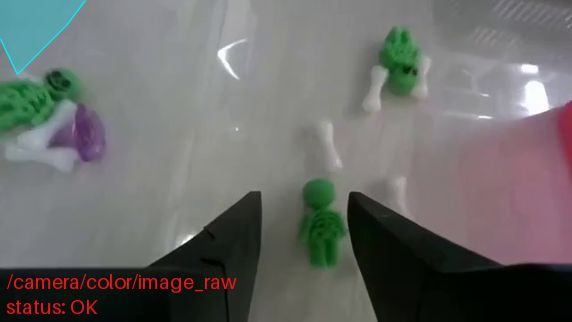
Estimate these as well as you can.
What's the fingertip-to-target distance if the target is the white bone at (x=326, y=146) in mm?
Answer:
~34mm
